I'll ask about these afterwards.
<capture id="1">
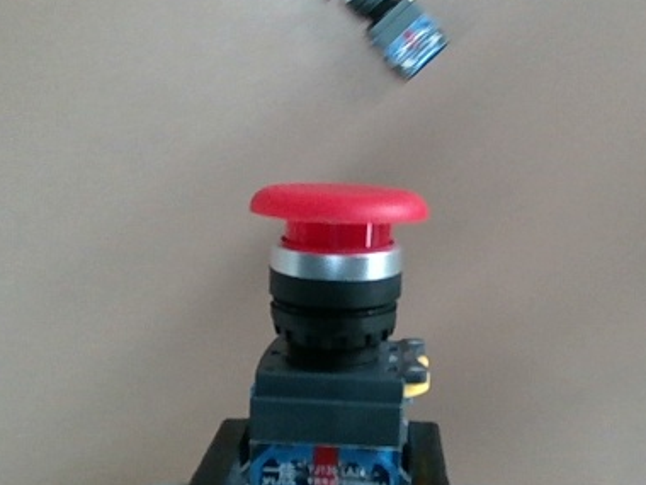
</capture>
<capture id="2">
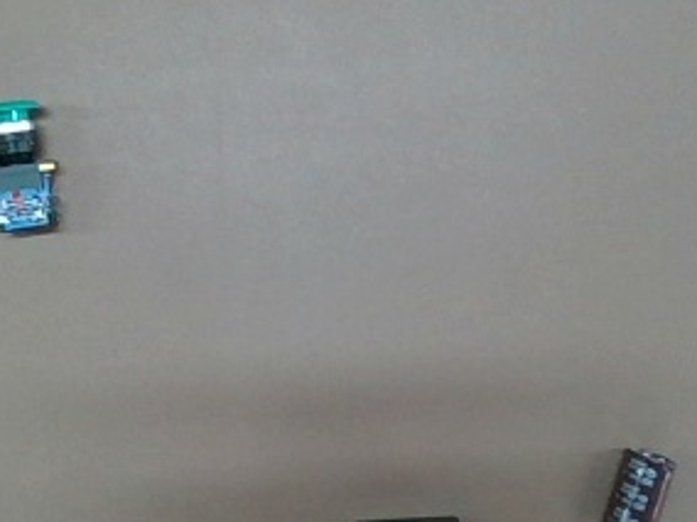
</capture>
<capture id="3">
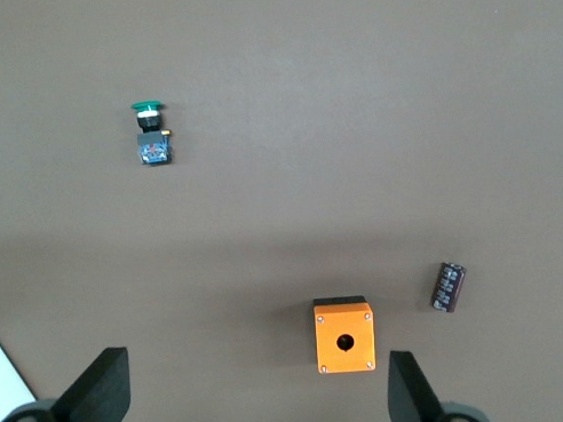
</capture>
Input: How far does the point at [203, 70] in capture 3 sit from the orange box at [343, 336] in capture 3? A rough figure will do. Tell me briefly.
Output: I get 39 centimetres.
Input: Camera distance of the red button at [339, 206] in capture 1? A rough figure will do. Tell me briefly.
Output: About 14 centimetres from the camera.
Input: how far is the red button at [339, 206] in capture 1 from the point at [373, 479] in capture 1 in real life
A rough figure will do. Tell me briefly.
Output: 6 centimetres
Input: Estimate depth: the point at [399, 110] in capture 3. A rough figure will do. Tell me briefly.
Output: About 58 centimetres.
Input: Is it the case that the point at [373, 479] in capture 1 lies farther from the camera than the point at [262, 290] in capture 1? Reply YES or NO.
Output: NO
